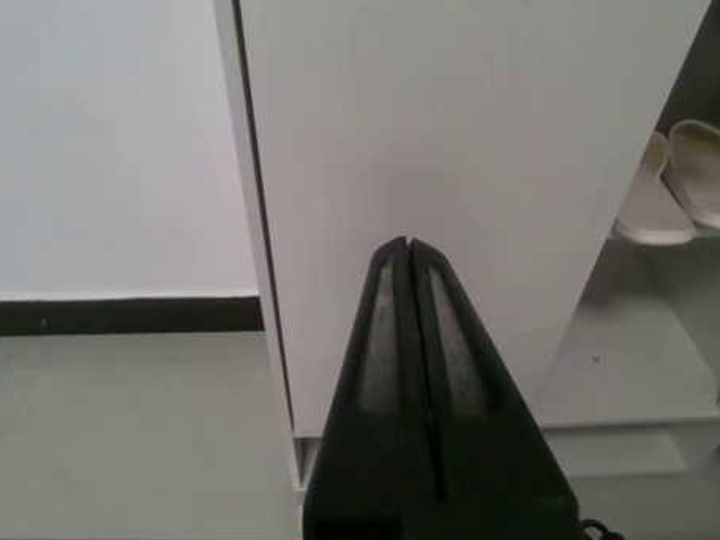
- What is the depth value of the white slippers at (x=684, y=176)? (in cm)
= 47.7
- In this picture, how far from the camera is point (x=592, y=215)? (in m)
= 0.338
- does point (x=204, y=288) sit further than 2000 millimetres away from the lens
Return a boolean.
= False
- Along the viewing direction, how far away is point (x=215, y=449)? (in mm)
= 634
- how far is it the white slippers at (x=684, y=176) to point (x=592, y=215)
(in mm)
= 209
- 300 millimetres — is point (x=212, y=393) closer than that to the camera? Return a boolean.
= False
